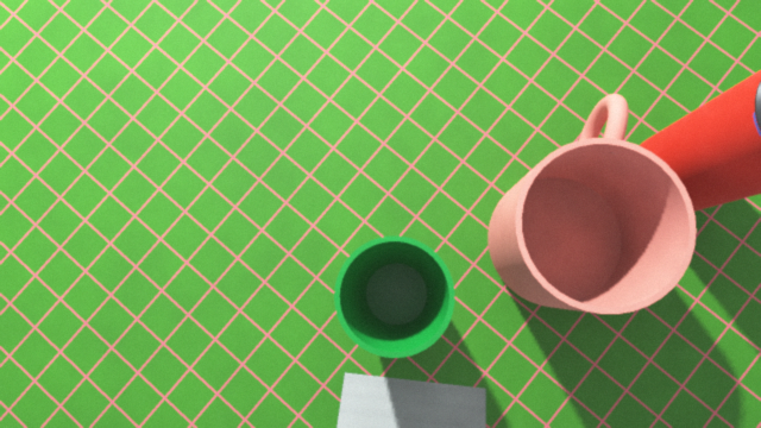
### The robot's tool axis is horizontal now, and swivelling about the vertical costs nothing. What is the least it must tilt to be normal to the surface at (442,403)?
~64°

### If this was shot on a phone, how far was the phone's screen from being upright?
~82°

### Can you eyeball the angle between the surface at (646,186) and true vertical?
~0°

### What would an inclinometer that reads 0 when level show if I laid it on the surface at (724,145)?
~90°

